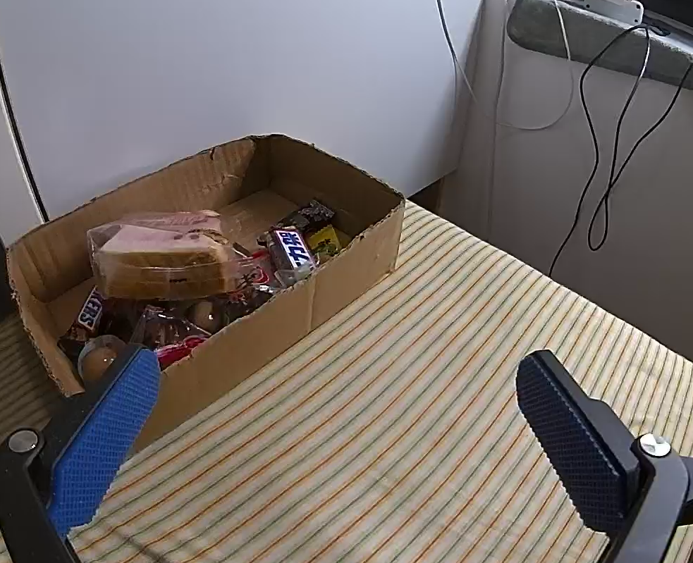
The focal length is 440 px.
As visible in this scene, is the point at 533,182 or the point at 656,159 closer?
the point at 656,159

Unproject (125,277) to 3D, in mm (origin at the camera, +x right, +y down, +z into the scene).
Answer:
(-125, 0, 223)

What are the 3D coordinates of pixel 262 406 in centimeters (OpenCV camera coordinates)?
(-4.8, 7.4, 24.4)

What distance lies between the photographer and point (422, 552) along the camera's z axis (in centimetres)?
18.4

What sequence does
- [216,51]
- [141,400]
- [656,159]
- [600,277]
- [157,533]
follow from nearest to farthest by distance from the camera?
[141,400] → [157,533] → [216,51] → [656,159] → [600,277]

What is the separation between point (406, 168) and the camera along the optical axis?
59.8 cm

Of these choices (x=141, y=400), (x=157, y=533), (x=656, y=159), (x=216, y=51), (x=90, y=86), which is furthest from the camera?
(x=656, y=159)

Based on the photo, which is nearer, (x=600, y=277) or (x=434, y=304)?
(x=434, y=304)

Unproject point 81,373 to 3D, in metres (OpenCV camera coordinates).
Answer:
(-0.162, 0.062, 0.229)

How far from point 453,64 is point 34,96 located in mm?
530

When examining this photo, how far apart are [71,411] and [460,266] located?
30.5 cm

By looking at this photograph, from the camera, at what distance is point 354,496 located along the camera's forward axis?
0.207 metres

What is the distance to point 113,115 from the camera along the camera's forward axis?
10.50 inches

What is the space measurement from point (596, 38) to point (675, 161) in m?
0.191

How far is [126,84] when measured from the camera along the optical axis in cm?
26.0

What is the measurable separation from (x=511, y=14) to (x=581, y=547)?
0.617 metres

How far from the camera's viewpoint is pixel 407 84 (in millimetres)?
503

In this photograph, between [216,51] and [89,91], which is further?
[216,51]

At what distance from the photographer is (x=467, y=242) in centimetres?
36.0

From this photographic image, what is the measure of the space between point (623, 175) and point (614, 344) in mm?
343

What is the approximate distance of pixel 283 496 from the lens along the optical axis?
20.3 cm

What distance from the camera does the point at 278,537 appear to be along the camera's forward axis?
186mm

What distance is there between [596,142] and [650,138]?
83mm
